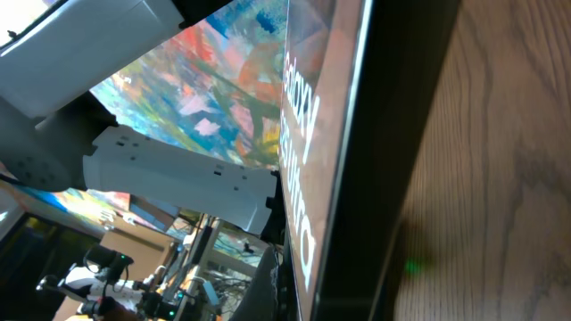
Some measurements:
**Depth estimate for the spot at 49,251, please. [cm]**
465.4cm.

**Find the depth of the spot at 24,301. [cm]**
426.8cm.

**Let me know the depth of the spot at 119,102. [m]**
1.334m.

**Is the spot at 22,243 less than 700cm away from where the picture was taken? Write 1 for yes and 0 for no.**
1

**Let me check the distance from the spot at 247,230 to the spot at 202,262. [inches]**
46.1in.

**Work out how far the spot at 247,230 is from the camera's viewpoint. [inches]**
12.3in.

